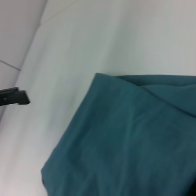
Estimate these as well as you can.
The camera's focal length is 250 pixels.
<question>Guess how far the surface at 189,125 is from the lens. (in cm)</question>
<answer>25.7 centimeters</answer>
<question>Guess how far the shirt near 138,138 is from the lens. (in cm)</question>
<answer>29.7 centimeters</answer>
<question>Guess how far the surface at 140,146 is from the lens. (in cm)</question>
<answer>29.1 centimeters</answer>
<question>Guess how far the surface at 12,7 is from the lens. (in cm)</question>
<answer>87.9 centimeters</answer>
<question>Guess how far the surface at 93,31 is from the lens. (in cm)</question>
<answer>52.4 centimeters</answer>
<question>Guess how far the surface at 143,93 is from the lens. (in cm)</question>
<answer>32.3 centimeters</answer>
